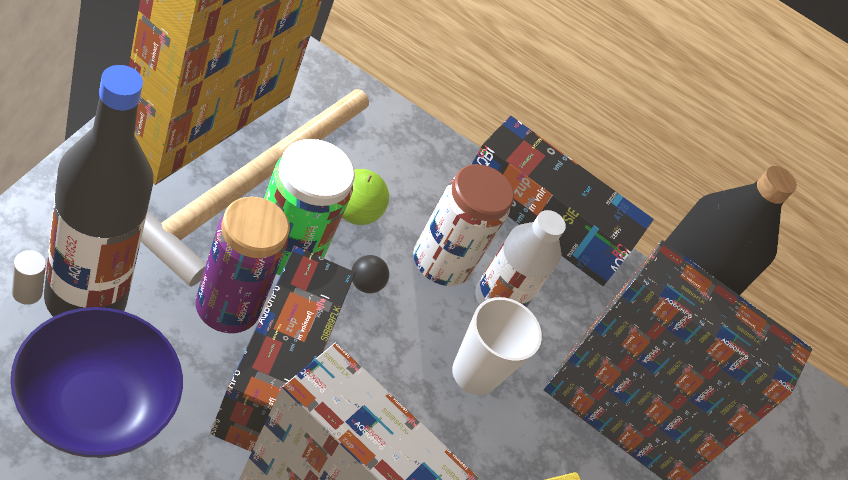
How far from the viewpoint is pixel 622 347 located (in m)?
1.087

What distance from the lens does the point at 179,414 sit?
104.4 cm

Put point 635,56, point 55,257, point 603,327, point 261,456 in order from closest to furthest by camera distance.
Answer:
point 261,456
point 55,257
point 603,327
point 635,56

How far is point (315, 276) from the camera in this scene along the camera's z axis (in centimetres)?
106.6

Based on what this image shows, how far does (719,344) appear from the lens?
101.9 centimetres

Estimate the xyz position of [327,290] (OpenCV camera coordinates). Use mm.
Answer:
(-89, 47, 1061)

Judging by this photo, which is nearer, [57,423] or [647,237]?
[57,423]

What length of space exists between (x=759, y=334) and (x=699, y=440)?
5.27 inches

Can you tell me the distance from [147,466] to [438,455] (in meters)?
0.300

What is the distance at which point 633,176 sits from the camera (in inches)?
68.81

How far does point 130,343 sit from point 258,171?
24.6 cm

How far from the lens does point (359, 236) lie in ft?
4.027

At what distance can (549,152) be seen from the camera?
129.3 centimetres

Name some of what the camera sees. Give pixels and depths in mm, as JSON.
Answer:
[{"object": "bowl", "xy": [96, 382], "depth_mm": 1032}, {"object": "ball", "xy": [370, 274], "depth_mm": 1158}]

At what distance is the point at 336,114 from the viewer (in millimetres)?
1284

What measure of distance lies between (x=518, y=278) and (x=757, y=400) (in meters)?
0.264

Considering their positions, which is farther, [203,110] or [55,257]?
[203,110]

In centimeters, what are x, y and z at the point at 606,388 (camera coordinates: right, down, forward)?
(18.0, 14.6, 113.3)
